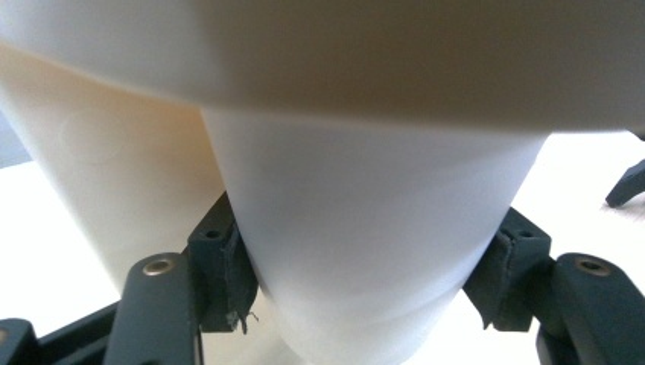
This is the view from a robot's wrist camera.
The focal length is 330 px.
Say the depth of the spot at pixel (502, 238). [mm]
Somewhere near 73 millimetres.
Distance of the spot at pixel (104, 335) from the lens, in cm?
I'd say 6.6 centimetres.
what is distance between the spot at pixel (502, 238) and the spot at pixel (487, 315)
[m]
0.020 metres or so.
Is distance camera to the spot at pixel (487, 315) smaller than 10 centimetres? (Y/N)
Y
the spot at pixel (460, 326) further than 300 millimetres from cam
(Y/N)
N
